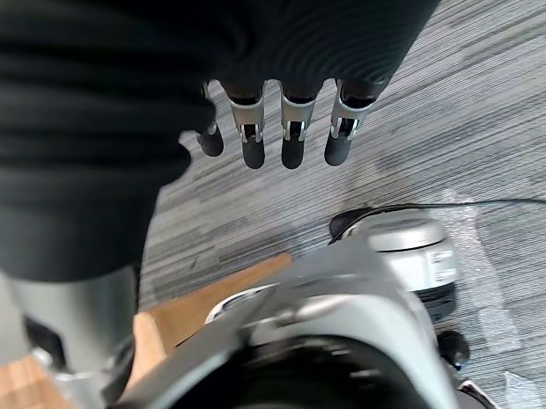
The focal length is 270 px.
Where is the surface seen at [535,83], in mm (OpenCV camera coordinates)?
(486, -225, 499)

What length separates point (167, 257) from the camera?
2.380ft

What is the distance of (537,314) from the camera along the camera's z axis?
0.49 metres

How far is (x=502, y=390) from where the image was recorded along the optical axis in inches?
20.02

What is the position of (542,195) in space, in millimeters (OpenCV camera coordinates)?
(496, -16, 492)

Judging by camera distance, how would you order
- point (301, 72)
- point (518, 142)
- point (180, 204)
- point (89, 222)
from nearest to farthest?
point (89, 222) → point (301, 72) → point (518, 142) → point (180, 204)

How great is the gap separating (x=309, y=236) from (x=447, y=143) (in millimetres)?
332

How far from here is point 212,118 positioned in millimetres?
64

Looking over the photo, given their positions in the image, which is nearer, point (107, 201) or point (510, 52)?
point (107, 201)

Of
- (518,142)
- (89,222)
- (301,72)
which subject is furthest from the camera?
(518,142)

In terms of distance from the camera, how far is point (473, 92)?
52.8 cm

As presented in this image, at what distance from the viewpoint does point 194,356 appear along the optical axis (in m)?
0.09

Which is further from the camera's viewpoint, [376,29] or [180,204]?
[180,204]

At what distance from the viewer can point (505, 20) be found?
0.52 m

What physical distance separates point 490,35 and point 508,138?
0.20 meters

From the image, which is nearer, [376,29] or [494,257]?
[376,29]

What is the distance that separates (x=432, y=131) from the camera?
0.55 meters

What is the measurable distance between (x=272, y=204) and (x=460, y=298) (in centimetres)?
43.3

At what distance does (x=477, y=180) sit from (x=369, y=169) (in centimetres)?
19.9

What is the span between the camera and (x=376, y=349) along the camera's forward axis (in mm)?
101

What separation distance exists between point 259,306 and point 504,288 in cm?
61.4

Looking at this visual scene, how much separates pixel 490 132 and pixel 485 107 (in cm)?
4.8

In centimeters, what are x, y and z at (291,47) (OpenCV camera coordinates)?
(0.5, -4.0, 7.0)
